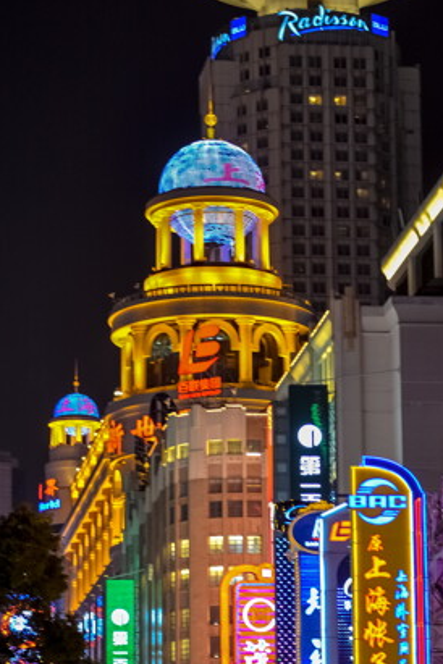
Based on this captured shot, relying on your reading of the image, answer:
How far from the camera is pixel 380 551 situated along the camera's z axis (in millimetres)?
67874

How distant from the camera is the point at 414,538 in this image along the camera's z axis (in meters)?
68.3

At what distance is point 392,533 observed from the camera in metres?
68.1

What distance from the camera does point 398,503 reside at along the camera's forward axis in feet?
224

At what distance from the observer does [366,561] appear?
221 ft

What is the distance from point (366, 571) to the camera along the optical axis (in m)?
67.2

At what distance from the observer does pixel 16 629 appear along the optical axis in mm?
44142
